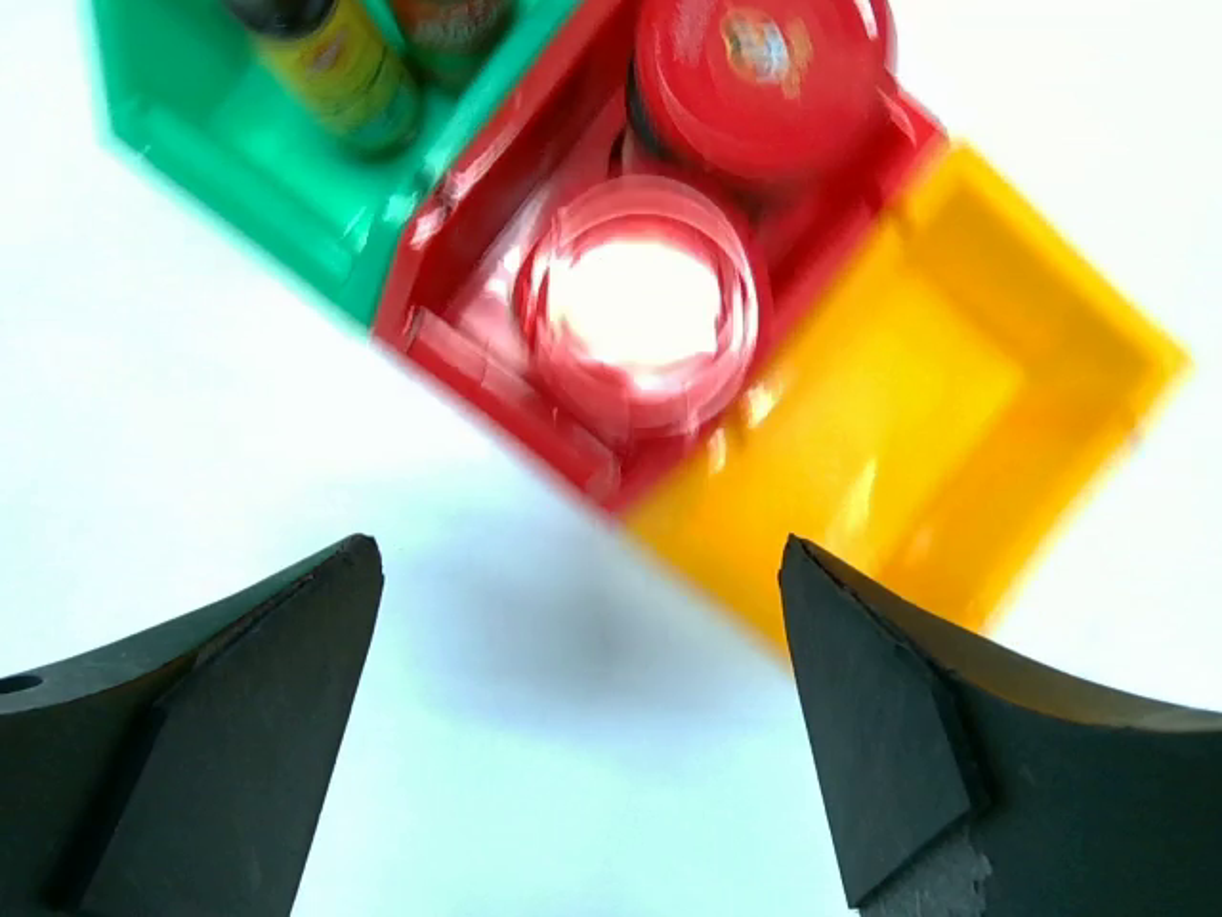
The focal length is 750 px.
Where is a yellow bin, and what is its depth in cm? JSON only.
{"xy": [969, 373], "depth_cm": 33.5}
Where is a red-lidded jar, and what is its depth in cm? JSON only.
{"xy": [638, 295], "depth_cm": 19.7}
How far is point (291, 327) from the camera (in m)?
0.33
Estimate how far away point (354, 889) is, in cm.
34.6
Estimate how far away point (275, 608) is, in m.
0.10
